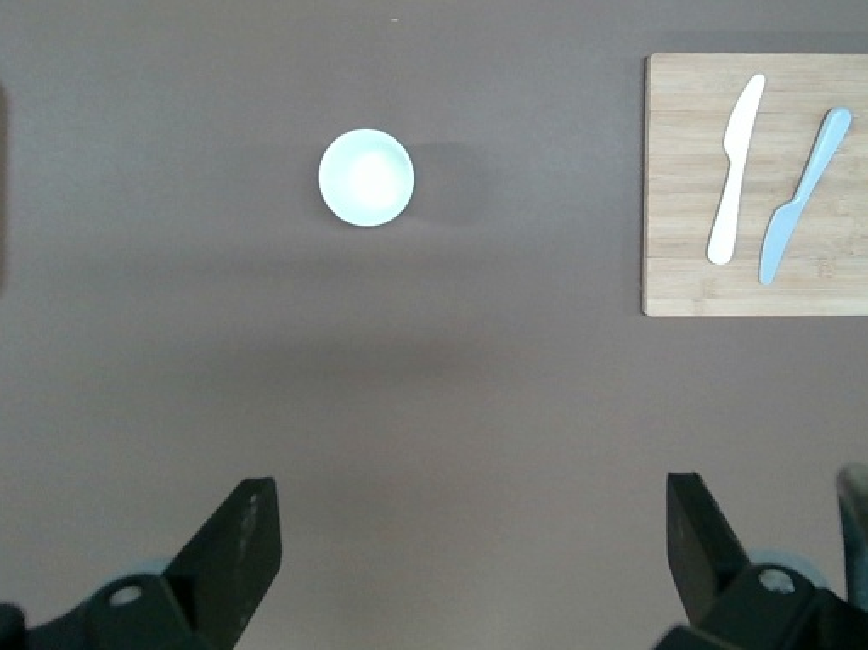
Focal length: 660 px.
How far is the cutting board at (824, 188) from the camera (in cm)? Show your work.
Physical size ~ 23.6 cm
Endpoints: (824, 314), (826, 55)
Size in pixels = sqrt((826 - 824)**2 + (314 - 55)**2) = 259 px
Depth = focal length * physical size / size in pixels = 660 * 23.6 / 259 = 60.1 cm
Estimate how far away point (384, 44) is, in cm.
58.9
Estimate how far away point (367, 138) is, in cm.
52.7
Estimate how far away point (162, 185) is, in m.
0.597
